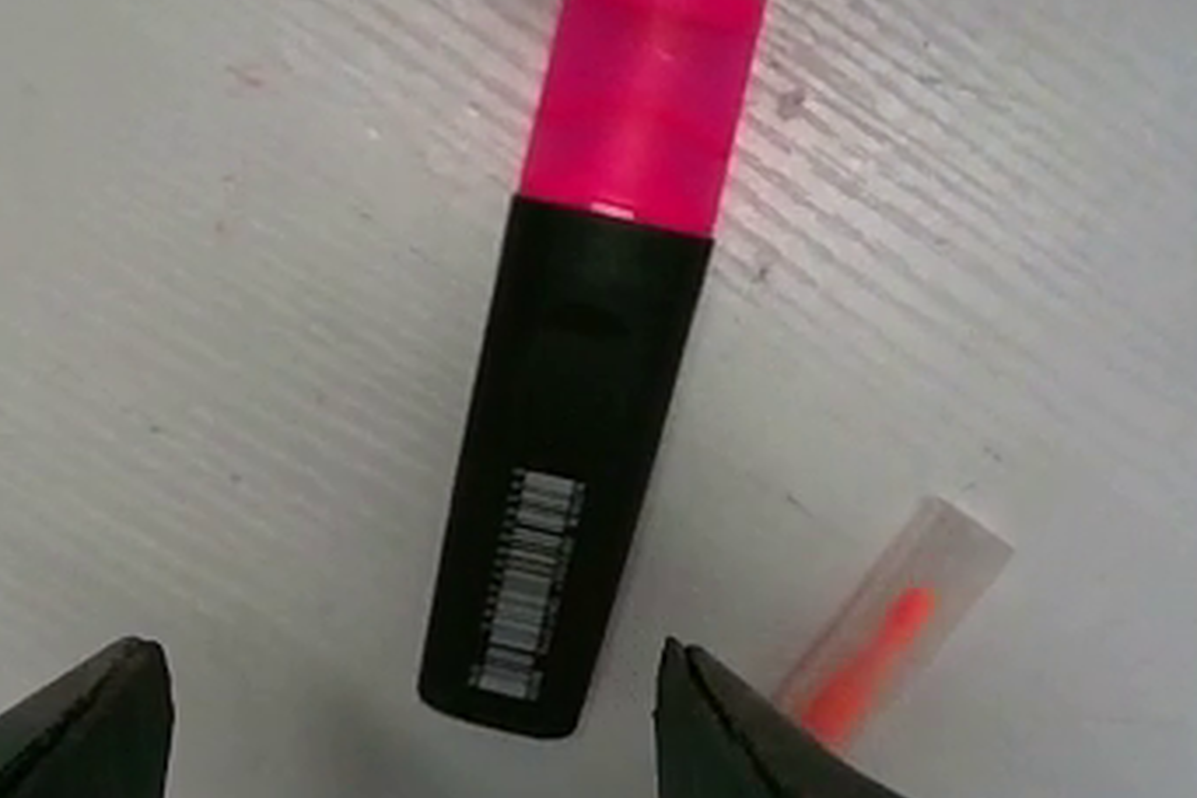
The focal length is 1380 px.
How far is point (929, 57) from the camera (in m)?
0.18
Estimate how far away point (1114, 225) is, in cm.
18.4
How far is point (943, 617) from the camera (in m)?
0.19
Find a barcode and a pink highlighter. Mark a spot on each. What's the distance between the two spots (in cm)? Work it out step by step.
Barcode: at (547, 505), depth ≈ 18.6 cm
Pink highlighter: at (610, 232), depth ≈ 17.6 cm
Gap across the image ≈ 3.6 cm
Depth gap = 18.6 − 17.6 = 1.0 cm
Distance = √(gap across the image² + depth gap²) = √(3.6² + 1.0²) = 3.7 cm
